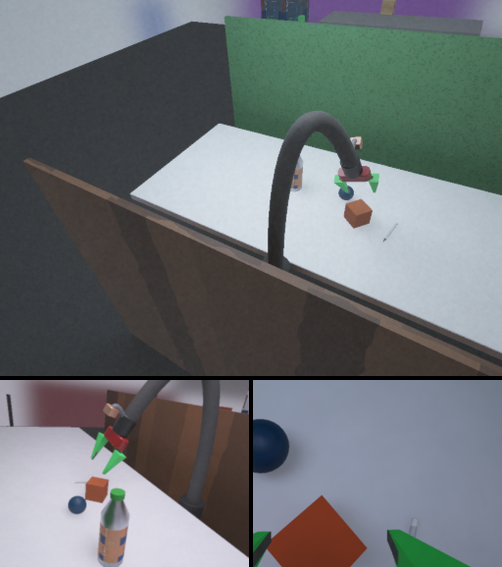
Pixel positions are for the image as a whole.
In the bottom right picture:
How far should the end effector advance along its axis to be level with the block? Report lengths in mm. 50 millimetres
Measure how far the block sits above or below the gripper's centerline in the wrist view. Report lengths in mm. down by 26 millimetres
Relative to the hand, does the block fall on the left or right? left
